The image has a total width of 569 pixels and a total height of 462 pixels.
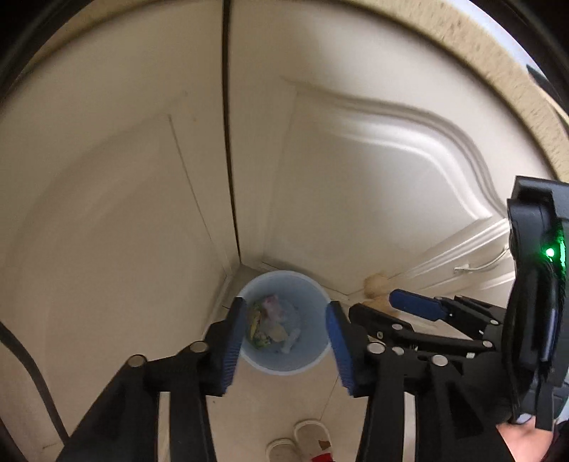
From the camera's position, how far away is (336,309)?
109 millimetres

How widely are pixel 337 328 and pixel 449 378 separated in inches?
2.21

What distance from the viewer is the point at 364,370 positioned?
65mm

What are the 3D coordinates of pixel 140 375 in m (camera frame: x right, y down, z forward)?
(-0.051, 0.046, 0.054)

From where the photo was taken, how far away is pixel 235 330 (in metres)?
0.091

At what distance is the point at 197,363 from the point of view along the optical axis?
0.215 feet

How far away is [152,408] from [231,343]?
4.4cm

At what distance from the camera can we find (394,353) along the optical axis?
0.065m

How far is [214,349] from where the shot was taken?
0.246ft

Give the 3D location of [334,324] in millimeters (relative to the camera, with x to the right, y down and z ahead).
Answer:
(24, 39, 100)

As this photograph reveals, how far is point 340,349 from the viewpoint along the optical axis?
84mm

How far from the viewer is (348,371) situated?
2.76 inches

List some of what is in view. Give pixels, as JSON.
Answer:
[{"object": "blue trash bin", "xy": [313, 359]}]
